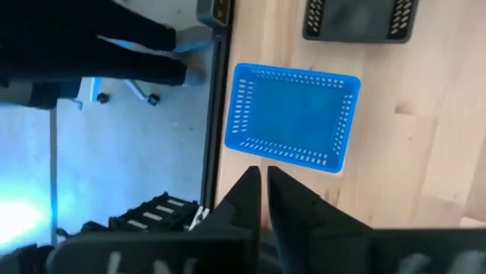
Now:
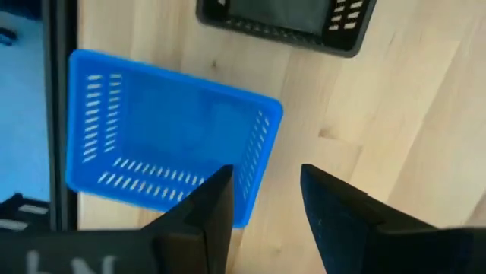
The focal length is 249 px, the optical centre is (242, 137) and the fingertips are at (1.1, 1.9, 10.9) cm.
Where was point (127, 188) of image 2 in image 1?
[257, 149]
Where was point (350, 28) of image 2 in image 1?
[403, 26]
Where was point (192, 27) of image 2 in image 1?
[297, 44]
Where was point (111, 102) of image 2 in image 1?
[247, 98]
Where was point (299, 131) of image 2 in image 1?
[378, 110]
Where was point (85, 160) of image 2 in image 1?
[233, 131]
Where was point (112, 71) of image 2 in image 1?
[253, 75]
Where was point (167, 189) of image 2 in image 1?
[282, 151]
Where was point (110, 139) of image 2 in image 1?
[245, 123]
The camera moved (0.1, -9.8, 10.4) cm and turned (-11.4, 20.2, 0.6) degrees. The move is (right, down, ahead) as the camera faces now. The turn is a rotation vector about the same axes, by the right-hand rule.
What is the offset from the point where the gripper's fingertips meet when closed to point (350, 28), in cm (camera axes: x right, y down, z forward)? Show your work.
Same point in image 1: (403, 26)
Lens distortion: small
Without the rotation = (403, 26) rotated by (11.4, -20.2, -0.6) degrees = (307, -19)
Disparity in y = -19 - 28 = -47 px
Pixels from centre = -19 - 137 = -156 px
Depth = (focal length × move down - pixels from centre × move ahead) / disparity = (249 × (-9.8) - (-156) × 10.4) / (-47) = (-2440.2 - (-1622.4)) / (-47) = -817.8 / (-47) = 17.4 cm
Right of the camera = (x - centre x) × depth / focal length = (350 - 242) × 17.4 / 249 = 7.5 cm
Down from the camera = (y - centre y) × depth / focal length = (28 - 137) × 17.4 / 249 = -7.6 cm
From the fingertips = (right, down, depth) - fingertips = (7.5, -7.6, 17.4) - (1.1, 1.9, 10.9) = (6.4, -9.5, 6.5) cm
Would closing now pinch that exact spot? no
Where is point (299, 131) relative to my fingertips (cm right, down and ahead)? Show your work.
Same point in image 1: (378, 110)
Lens distortion: small
Without the rotation = (378, 110) rotated by (11.4, -20.2, -0.6) degrees = (281, 63)
Disparity in y = 63 - 131 = -68 px
Pixels from centre = 63 - 137 = -74 px
Depth = (focal length × move down - pixels from centre × move ahead) / disparity = (249 × (-9.8) - (-74) × 10.4) / (-68) = (-2440.2 - (-769.6)) / (-68) = -1670.6 / (-68) = 24.6 cm
Right of the camera = (x - centre x) × depth / focal length = (299 - 242) × 24.6 / 249 = 5.6 cm
Down from the camera = (y - centre y) × depth / focal length = (131 - 137) × 24.6 / 249 = -0.6 cm
From the fingertips = (right, down, depth) - fingertips = (5.6, -0.6, 24.6) - (1.1, 1.9, 10.9) = (4.5, -2.5, 13.7) cm
Would closing now pinch that exact spot? no
